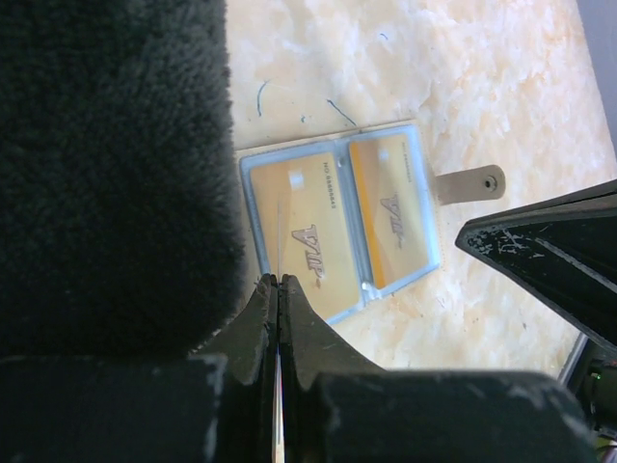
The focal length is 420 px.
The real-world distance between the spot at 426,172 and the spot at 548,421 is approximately 10.4 inches.
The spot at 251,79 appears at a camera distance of 8.0 inches.
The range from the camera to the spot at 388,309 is 10.4 inches.
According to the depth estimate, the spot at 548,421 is 1.3 inches from the camera.
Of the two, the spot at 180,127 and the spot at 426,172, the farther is the spot at 426,172.
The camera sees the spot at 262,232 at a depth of 7.8 inches.
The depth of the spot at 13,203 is 1.9 inches.
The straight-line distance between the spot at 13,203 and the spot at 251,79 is 6.8 inches.
